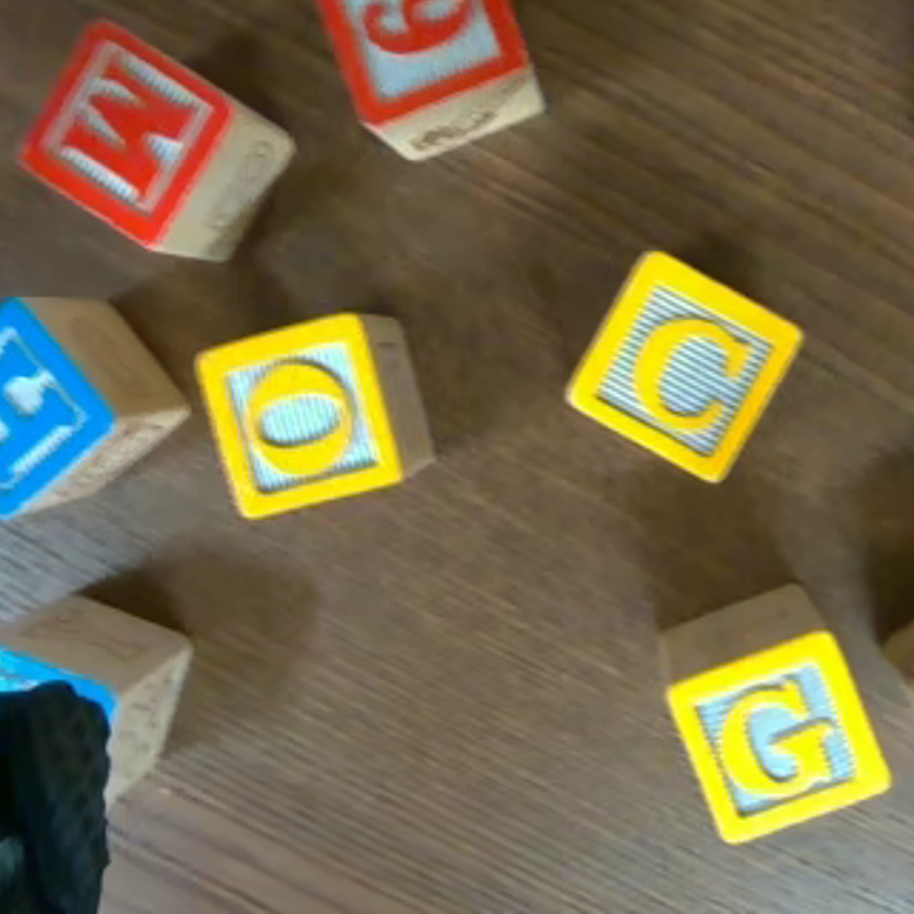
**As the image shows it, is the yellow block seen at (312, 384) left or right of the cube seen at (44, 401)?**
right

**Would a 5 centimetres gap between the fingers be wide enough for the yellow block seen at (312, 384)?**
yes

